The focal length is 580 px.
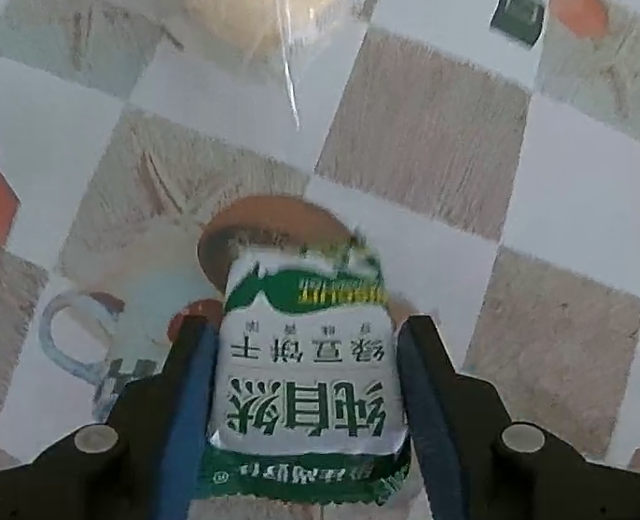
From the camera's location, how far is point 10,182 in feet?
0.556

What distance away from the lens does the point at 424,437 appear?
9.6cm

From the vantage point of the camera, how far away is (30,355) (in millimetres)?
163

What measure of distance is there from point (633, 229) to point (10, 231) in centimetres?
22.1

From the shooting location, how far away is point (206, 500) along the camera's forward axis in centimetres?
16.4

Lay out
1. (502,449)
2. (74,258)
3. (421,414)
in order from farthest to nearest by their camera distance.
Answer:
(74,258) > (421,414) > (502,449)

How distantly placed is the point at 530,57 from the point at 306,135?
9.3cm

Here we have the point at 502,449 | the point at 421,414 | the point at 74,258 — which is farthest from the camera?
the point at 74,258

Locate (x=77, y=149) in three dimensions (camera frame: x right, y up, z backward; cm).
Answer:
(-8.0, 3.5, -17.4)

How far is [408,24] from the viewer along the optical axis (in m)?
0.194

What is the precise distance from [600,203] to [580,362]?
5.9 centimetres

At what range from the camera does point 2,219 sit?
16.8cm

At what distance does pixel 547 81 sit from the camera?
0.648ft

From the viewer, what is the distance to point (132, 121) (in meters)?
0.177

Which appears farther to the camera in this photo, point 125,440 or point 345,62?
point 345,62

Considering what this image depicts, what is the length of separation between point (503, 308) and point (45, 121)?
166 mm

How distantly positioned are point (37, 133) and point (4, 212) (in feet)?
0.095

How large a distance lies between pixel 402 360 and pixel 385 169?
90mm

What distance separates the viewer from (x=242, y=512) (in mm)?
165

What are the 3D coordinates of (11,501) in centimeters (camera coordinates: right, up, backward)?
(-4.4, -3.7, -7.0)

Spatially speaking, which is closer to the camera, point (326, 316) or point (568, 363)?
point (326, 316)

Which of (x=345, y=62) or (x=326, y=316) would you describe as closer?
(x=326, y=316)

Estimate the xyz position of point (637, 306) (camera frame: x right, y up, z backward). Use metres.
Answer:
(0.118, -0.020, -0.190)
